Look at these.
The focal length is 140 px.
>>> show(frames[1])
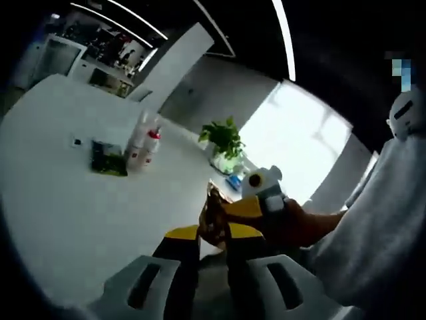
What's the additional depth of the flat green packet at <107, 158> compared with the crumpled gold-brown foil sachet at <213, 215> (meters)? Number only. 0.20
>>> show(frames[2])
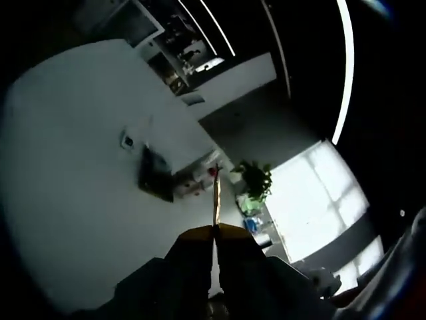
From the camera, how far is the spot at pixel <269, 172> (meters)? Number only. 1.19
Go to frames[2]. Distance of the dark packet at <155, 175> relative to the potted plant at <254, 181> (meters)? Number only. 0.90
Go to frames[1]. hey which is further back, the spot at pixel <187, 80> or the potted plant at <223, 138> spot at pixel <187, 80>
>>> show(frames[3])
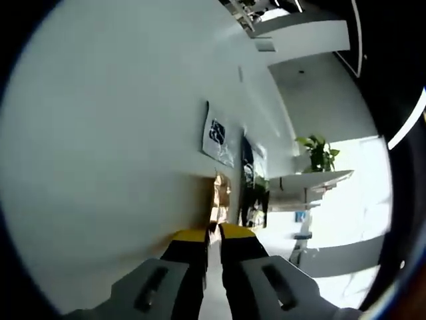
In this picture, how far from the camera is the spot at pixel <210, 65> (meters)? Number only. 0.17
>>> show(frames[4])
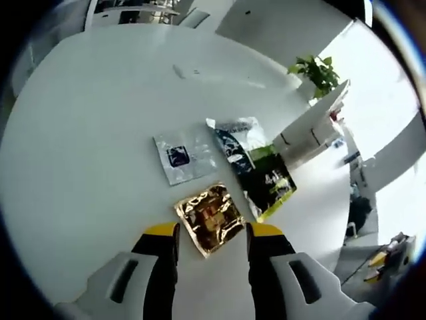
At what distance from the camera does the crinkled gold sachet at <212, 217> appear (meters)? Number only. 0.13
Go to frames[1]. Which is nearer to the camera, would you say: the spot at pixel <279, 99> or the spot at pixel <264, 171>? spot at pixel <264, 171>
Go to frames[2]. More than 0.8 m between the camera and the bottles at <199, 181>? no
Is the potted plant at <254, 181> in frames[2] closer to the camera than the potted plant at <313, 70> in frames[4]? no
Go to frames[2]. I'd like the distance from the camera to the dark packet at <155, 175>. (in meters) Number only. 0.35
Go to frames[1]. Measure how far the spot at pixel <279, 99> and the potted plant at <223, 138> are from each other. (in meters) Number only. 2.03
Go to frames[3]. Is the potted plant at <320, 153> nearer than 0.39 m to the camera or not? no
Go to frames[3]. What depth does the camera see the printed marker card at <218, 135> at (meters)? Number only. 0.15
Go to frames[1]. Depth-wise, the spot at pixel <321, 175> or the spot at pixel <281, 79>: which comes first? spot at pixel <321, 175>
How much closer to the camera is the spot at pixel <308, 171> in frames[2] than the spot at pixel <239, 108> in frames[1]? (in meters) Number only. 0.49
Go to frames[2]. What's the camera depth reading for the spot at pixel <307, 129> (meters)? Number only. 2.58
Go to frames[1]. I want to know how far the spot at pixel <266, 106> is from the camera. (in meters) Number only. 2.53
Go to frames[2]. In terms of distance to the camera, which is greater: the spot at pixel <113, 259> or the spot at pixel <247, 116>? spot at pixel <247, 116>
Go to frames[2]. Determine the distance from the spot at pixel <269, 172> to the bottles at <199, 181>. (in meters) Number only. 0.95
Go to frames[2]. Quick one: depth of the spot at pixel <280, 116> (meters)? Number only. 3.01
